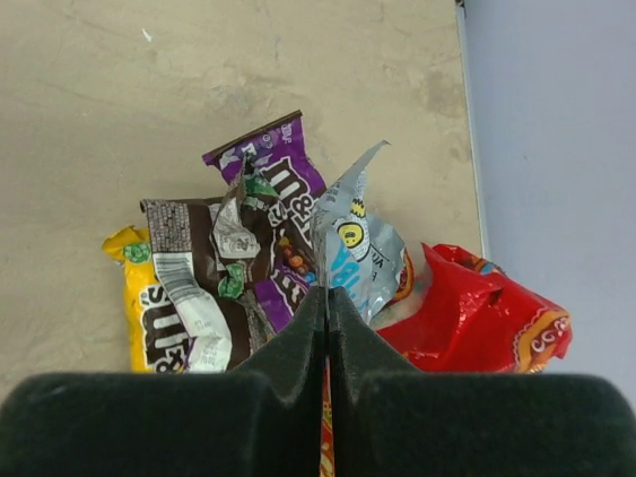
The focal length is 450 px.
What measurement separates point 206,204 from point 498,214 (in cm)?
31.3

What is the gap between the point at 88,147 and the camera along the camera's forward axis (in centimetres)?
25.6

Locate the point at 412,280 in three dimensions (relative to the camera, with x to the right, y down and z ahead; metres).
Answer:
(0.061, 0.027, 0.282)

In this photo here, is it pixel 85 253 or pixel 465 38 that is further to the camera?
pixel 465 38

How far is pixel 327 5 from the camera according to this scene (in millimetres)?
352

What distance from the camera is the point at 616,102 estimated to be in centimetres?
34.9

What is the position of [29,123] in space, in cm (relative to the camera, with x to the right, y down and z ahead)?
(-15.5, -6.2, 24.3)

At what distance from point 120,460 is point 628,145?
414mm

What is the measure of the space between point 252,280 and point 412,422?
0.205 meters

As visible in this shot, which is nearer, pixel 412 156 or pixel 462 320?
pixel 462 320

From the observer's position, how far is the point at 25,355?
9.07 inches

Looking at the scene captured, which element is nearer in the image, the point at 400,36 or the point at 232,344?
the point at 232,344

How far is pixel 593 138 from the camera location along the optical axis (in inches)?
14.35

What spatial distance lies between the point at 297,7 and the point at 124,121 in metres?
0.161

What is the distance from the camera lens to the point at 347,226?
16.4cm

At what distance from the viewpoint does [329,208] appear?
0.167m

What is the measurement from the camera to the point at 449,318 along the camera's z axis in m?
0.248

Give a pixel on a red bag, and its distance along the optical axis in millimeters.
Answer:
(470, 322), 244 millimeters

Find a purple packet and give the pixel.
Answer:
(272, 175)
